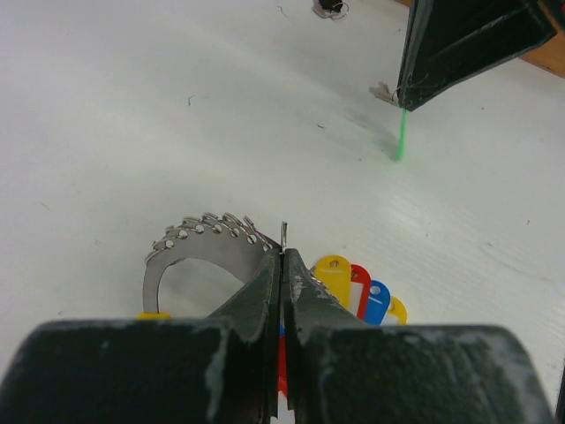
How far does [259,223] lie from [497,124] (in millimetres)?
219

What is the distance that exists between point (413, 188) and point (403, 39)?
16.1 cm

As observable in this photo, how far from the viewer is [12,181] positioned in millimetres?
219

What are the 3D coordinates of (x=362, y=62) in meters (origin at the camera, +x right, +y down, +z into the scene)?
(0.065, -0.130, 0.300)

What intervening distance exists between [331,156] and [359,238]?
65 mm

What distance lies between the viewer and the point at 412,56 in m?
0.185

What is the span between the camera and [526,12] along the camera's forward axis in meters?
0.153

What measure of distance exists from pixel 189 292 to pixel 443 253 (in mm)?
166

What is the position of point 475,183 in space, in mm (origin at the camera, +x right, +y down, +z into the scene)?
(141, -21, 257)

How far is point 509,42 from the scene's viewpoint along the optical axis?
0.166 metres

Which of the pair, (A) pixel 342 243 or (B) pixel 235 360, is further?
(A) pixel 342 243

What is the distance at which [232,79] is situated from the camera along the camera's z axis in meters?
0.275

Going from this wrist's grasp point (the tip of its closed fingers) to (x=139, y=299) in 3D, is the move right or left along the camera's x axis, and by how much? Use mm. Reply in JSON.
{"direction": "left", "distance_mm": 82}

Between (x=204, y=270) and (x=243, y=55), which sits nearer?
(x=204, y=270)

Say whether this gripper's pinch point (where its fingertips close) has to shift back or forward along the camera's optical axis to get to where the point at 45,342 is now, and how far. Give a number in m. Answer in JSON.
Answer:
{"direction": "back", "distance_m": 0.117}

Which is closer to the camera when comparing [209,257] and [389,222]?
[209,257]

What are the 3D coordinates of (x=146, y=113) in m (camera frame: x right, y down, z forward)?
(-0.104, -0.072, 0.252)

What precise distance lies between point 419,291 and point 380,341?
0.203m

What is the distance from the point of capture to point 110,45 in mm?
277

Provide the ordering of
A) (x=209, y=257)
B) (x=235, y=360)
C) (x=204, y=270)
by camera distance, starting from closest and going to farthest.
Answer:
(x=235, y=360)
(x=209, y=257)
(x=204, y=270)

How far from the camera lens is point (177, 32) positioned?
29.1 cm

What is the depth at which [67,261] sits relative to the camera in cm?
20.1

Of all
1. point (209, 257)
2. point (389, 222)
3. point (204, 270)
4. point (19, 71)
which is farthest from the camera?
point (19, 71)

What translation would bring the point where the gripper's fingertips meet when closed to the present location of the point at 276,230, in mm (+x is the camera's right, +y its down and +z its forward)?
(-5, -7, 75)

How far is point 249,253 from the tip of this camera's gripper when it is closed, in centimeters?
1.8

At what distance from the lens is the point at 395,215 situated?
23.8 cm

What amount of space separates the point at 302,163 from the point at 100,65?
178 mm
